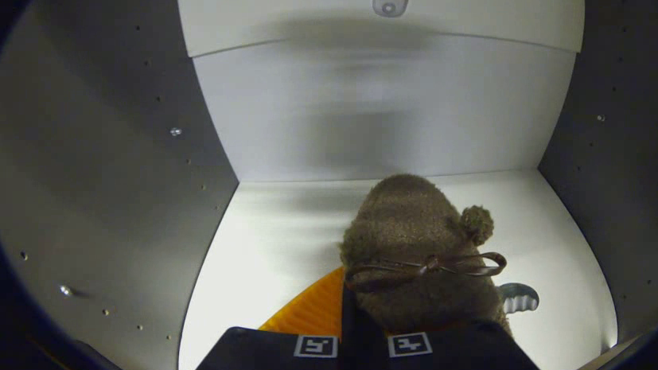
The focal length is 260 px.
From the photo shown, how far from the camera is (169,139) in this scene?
16.8 cm

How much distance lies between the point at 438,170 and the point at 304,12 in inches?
7.66

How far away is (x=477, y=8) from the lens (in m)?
0.114

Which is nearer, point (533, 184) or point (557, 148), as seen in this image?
point (557, 148)

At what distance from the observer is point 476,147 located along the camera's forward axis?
206mm

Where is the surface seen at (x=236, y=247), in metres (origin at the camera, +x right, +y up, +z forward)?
(-0.081, -0.063, 0.211)

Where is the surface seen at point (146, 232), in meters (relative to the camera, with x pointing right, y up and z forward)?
(-0.122, -0.040, 0.140)

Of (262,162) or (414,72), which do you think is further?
(262,162)

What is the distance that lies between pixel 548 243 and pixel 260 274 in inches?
9.37

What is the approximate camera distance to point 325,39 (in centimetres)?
15.0

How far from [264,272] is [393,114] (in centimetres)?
17.4

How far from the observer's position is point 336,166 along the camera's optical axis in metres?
0.241

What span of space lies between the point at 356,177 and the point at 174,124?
0.172m

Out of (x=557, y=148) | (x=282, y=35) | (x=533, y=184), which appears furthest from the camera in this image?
(x=533, y=184)

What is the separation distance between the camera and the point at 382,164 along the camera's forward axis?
234 millimetres

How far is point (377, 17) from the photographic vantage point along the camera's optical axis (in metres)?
0.134

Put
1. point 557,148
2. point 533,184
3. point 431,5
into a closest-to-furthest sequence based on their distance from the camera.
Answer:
point 431,5, point 557,148, point 533,184

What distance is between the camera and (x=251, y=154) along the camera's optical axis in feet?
0.776

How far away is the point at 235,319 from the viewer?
157mm

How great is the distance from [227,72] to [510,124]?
9.58 inches

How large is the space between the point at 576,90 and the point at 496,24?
0.353ft

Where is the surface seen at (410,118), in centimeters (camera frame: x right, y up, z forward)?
(6.4, 6.0, 19.1)

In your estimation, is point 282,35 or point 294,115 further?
point 294,115
